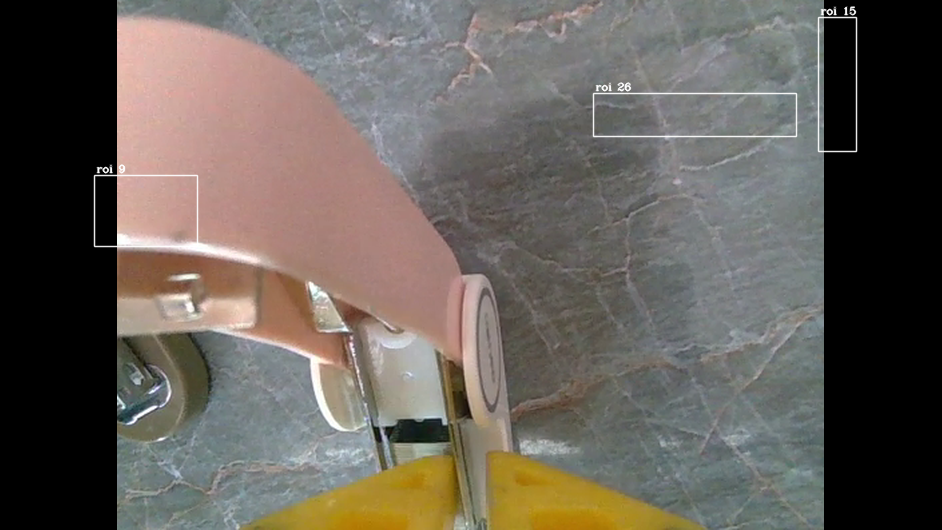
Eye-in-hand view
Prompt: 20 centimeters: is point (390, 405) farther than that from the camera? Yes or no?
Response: No

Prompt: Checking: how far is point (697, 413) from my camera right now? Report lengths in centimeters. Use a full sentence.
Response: The depth of point (697, 413) is 9.8 centimeters.

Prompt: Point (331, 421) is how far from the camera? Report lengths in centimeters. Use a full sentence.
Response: Along the camera's viewing axis, point (331, 421) is 8.6 centimeters out.

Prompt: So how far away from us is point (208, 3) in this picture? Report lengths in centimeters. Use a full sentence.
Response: Point (208, 3) is at a depth of 9.9 centimeters.

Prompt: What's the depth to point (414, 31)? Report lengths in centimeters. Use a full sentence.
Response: Point (414, 31) lies at roughly 9.4 centimeters from the camera.

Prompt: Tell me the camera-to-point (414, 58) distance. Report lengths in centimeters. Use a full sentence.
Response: Point (414, 58) sits 9.5 centimeters from the camera.

